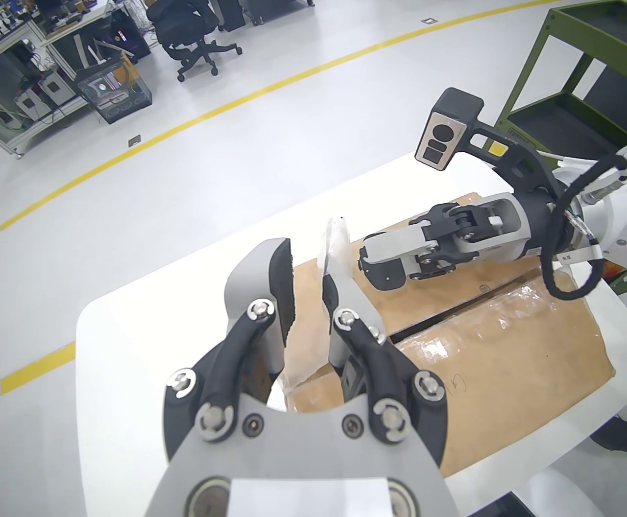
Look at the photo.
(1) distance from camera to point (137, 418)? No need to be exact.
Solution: It's 40 cm away.
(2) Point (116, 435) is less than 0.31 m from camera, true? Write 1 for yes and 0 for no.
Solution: 0
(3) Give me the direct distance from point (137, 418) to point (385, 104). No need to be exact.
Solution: Somewhere around 201 cm.
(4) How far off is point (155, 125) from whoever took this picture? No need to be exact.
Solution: It's 192 cm away.
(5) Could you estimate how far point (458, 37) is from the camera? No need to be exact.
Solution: 185 cm or so.
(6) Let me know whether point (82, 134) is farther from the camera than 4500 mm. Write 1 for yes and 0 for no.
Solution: 0
